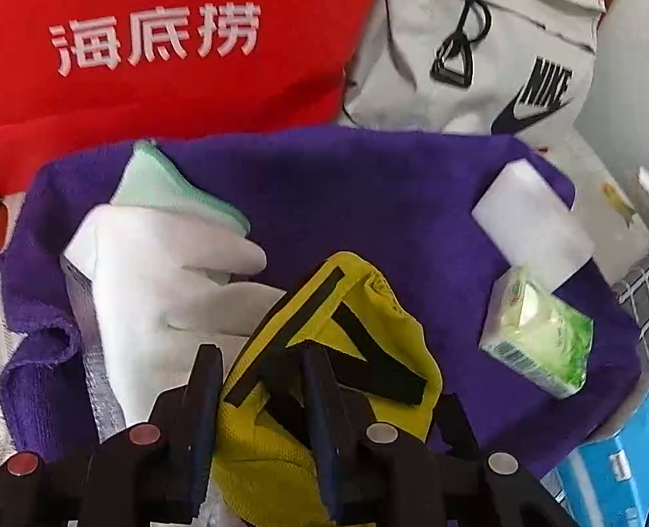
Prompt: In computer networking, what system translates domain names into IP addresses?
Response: DNS (Domain Name System)

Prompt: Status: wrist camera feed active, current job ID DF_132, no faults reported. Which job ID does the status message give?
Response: DF_132

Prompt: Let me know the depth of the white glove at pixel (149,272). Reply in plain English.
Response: The depth is 5.1 inches.

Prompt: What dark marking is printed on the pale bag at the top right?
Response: The Nike name and swoosh

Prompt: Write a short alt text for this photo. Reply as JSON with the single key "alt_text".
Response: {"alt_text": "Black gripper jaws in front of assorted items on a purple cloth, with bags behind."}

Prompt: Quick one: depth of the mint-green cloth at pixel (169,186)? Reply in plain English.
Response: I'd estimate 6.5 inches.

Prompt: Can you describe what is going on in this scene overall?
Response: Black gripper jaws reach in from the bottom edge around a yellow fabric item with black strips. A white glove with a mint-green cuff, a white block and a small green and white packet lie on a purple cloth. A red bag with white Chinese characters and a pale bag sit behind them.

